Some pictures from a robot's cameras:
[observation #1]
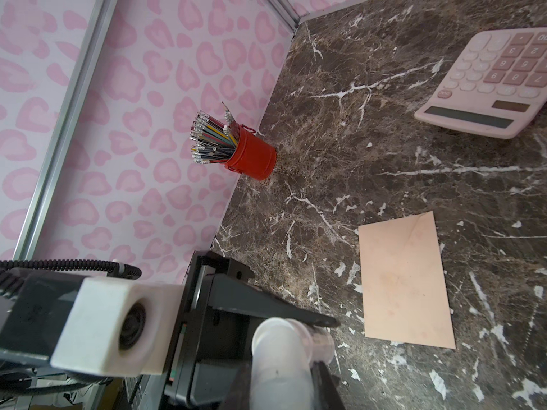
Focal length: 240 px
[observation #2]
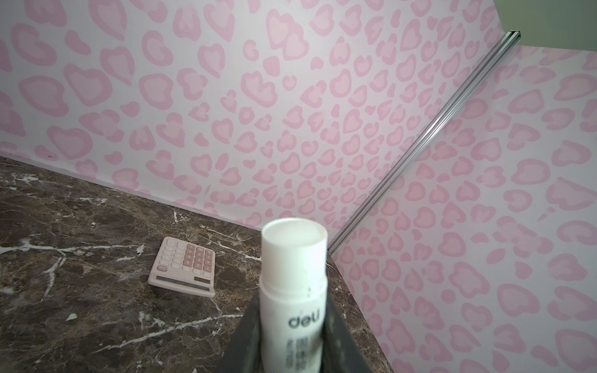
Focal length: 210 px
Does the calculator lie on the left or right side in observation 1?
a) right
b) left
a
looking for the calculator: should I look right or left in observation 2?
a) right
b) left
b
